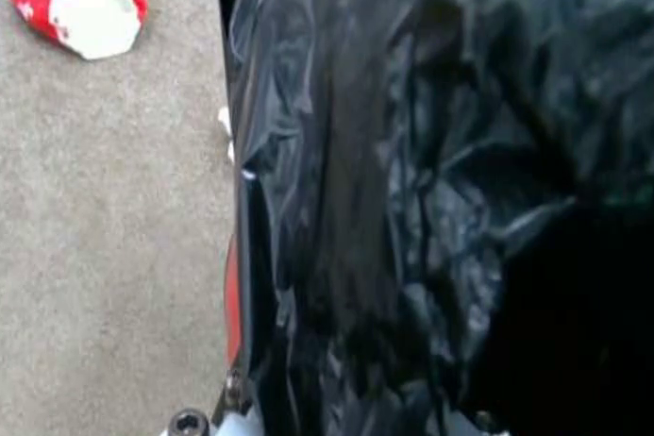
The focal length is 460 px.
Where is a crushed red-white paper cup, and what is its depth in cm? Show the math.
Pixel: (80, 13)
Opposite edges: (29, 26), (146, 1)
Size in pixels = sqrt((146 - 29)^2 + (26 - 1)^2) = 120 px
Actual size ≈ 14.3 cm
Distance from the camera = focal length * actual size / size in pixels = 460 * 14.3 / 120 = 54.8 cm
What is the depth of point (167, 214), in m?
0.515
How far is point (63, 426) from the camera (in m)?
0.398
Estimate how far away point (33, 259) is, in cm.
45.0
